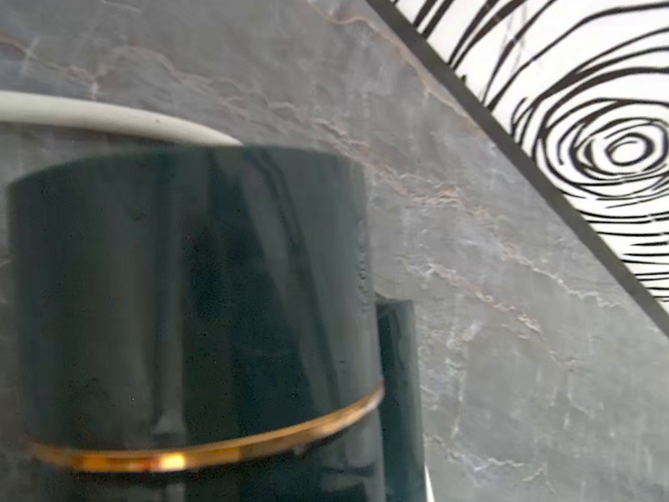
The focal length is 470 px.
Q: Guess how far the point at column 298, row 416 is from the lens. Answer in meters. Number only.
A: 0.069
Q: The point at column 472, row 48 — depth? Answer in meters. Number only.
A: 0.225
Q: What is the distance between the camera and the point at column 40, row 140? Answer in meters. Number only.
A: 0.106
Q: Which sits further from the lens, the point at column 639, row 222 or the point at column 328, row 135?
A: point at column 639, row 222
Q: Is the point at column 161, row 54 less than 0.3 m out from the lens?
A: yes
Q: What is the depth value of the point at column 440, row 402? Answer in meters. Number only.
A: 0.182
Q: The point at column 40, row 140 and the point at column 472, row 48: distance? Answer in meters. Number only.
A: 0.186
